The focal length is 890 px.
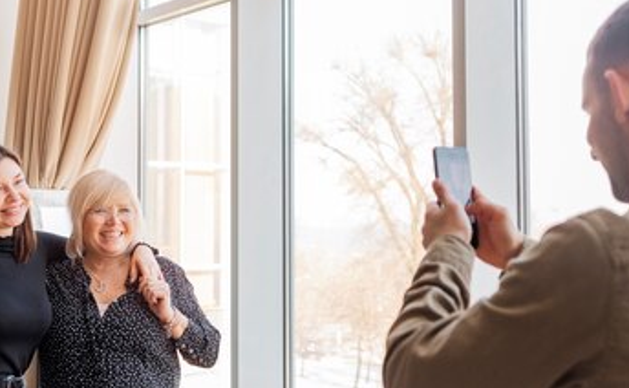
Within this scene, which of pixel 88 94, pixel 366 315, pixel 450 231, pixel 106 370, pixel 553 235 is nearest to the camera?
pixel 553 235

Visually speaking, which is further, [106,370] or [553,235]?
[106,370]

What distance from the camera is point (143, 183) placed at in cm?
384

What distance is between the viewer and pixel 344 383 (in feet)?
9.33

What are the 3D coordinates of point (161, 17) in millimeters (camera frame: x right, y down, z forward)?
(-630, -727, 3666)

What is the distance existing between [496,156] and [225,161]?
1407mm

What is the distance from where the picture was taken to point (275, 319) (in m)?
3.06

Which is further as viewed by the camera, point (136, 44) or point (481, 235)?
point (136, 44)

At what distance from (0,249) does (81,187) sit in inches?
10.7

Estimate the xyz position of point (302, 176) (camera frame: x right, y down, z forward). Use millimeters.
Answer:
(-41, -60, 3071)

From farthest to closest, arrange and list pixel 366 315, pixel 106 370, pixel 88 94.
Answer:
pixel 88 94, pixel 366 315, pixel 106 370

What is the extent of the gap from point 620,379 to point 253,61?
7.35 ft

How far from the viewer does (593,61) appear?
1090mm

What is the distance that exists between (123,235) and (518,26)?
1.20 meters

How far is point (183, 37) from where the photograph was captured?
3.64 meters

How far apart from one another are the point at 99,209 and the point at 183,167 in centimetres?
122

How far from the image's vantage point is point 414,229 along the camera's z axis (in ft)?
8.62

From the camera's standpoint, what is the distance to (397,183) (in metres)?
2.69

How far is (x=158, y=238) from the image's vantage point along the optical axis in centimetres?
367

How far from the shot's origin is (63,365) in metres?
2.36

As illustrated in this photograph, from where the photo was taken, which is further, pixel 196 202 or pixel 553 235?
pixel 196 202

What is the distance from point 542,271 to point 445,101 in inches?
64.2

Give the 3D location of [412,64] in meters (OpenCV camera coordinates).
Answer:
(0.29, -0.38, 2.66)
